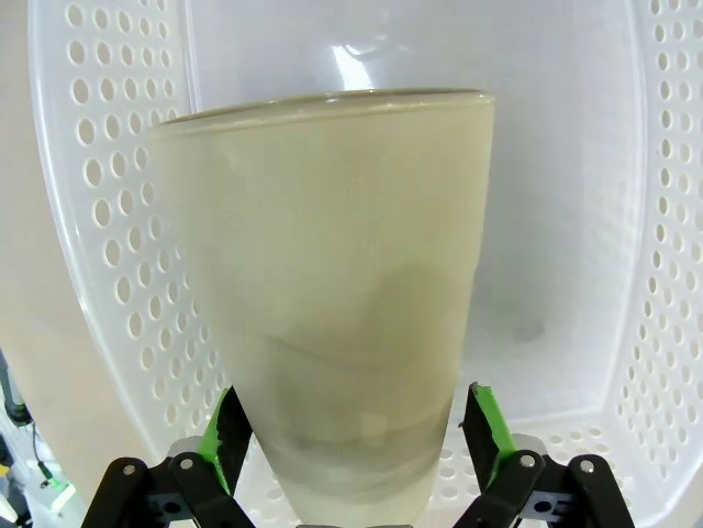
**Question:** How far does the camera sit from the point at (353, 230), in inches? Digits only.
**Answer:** 2.7

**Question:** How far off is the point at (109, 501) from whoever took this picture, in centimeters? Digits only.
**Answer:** 7.0

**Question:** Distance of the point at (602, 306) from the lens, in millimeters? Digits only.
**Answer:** 162

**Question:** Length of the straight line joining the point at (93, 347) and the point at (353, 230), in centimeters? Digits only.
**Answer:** 20.7

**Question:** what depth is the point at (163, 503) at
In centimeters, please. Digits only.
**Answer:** 8.3

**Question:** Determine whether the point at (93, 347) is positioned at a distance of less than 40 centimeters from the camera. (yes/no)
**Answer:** Yes

